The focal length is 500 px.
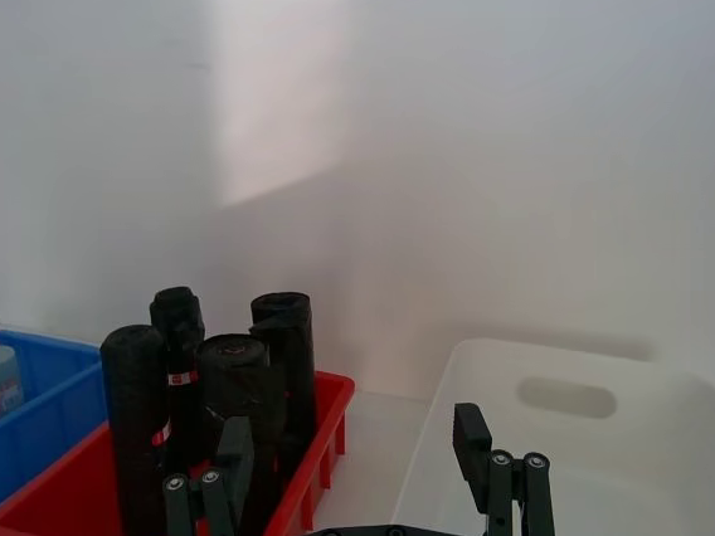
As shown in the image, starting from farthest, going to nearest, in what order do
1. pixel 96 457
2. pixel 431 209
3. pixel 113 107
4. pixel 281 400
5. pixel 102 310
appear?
1. pixel 102 310
2. pixel 113 107
3. pixel 431 209
4. pixel 96 457
5. pixel 281 400

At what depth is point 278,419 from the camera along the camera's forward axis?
0.320 m

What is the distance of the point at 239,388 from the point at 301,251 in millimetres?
259

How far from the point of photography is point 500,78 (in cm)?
43.1

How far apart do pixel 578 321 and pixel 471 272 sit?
11.0 cm

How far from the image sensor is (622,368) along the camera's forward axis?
409 millimetres

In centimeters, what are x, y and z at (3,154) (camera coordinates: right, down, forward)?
(-45.7, -14.7, 62.1)

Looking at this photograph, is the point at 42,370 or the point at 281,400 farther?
the point at 42,370

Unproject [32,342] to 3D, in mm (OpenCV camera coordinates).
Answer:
(-347, 80, 514)

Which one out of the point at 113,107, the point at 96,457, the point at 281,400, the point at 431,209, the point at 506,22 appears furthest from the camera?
the point at 113,107

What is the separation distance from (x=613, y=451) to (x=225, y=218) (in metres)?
0.445

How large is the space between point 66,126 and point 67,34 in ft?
0.336

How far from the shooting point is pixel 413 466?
0.293 metres

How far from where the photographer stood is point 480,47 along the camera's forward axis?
0.428 m

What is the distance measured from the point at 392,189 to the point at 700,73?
0.860 ft

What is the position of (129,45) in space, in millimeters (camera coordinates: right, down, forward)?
(-247, -241, 527)

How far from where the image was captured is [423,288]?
0.514 metres

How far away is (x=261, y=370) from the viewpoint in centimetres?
29.9

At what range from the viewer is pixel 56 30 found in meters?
0.547

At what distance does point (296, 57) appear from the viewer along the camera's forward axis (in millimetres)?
478

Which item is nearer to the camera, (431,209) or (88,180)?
(431,209)

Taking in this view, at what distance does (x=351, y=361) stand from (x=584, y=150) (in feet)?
1.050
